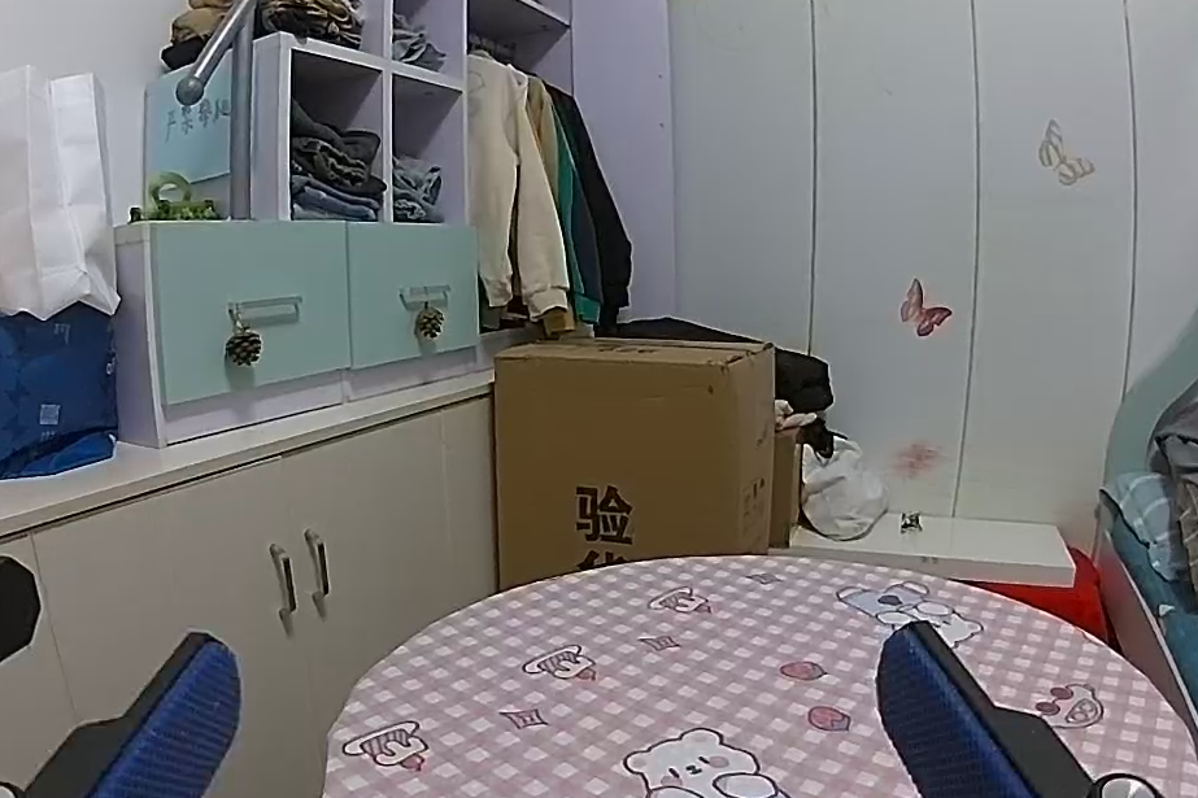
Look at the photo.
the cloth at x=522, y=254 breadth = 16.9 cm
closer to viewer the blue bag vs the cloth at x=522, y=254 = the blue bag
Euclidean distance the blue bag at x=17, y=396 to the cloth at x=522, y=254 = 100.5 cm
